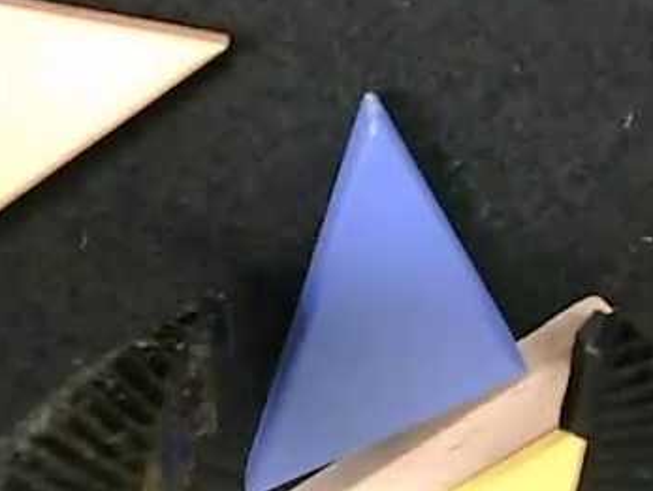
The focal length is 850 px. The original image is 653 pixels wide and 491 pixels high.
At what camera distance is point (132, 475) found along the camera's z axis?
93 mm

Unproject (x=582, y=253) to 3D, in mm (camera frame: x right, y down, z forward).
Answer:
(36, 1, 124)

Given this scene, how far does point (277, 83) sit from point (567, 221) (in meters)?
0.045

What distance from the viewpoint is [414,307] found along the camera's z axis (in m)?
0.117

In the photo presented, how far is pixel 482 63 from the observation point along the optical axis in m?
0.110

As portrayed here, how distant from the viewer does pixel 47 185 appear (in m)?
0.117

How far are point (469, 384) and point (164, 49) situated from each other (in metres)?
0.062

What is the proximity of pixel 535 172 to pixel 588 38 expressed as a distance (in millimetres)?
19

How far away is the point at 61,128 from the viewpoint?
0.106m

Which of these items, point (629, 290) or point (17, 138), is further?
point (629, 290)

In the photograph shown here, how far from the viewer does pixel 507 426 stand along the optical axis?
134 mm

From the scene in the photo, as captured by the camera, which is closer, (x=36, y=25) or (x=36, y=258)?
(x=36, y=25)

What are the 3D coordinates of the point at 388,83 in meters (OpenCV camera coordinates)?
(0.008, -0.021, 0.111)

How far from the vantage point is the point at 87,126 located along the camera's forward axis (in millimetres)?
106

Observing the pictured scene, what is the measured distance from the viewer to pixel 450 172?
11.7 centimetres

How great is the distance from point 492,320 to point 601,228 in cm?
2.1

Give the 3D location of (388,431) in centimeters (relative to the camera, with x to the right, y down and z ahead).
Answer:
(0.9, 2.7, 12.5)

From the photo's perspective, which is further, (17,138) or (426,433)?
(426,433)

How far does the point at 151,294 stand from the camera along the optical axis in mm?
126
